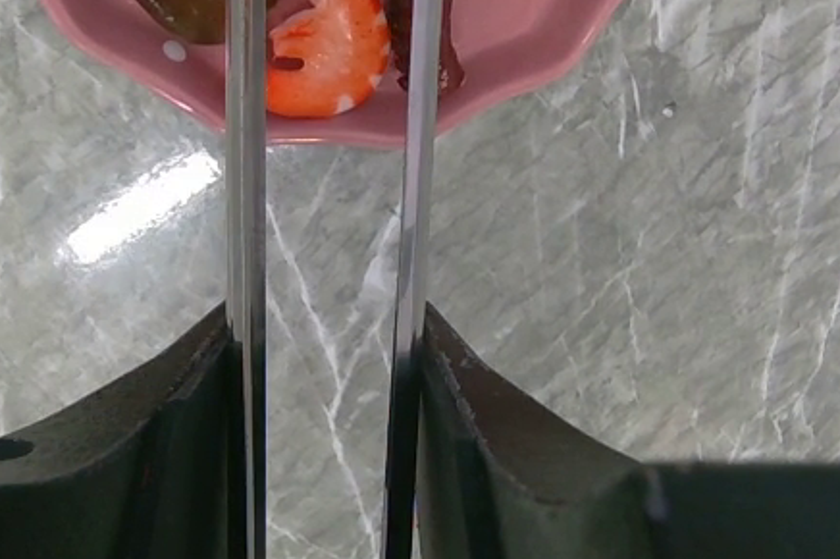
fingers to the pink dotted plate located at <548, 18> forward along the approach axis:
11.5 centimetres
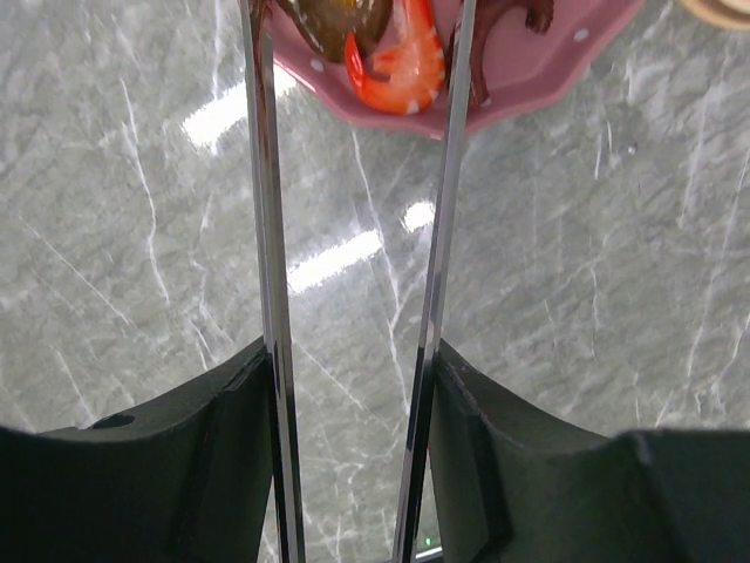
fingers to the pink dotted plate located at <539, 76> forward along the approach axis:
13.7 centimetres
